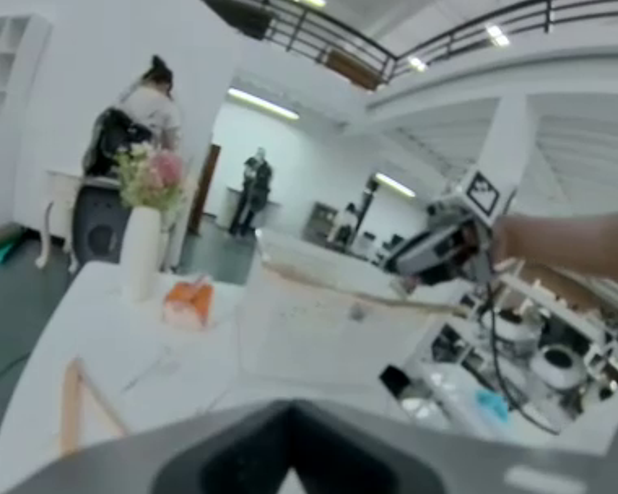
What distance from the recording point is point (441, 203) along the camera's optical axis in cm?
35.6

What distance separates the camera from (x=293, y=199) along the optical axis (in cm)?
453.2

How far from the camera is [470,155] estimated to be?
3.305 meters

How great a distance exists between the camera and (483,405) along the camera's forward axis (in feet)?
4.303

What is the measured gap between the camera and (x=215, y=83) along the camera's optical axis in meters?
1.724

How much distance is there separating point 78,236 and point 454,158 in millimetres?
4769

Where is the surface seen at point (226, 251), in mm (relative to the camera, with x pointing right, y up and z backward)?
(-1082, -40, -3124)

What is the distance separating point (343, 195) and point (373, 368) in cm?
455.5

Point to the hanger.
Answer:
(75,400)

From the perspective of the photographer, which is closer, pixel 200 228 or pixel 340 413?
pixel 340 413

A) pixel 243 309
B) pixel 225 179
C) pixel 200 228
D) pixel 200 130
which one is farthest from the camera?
pixel 225 179

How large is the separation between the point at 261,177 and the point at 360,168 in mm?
2013

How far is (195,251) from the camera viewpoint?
273.5cm

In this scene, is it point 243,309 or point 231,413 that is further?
point 243,309

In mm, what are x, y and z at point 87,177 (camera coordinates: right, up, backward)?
(-1034, 364, -896)

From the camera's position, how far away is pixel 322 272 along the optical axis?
25.06 inches

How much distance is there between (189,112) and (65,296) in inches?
73.23

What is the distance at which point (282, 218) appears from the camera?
4.580 metres
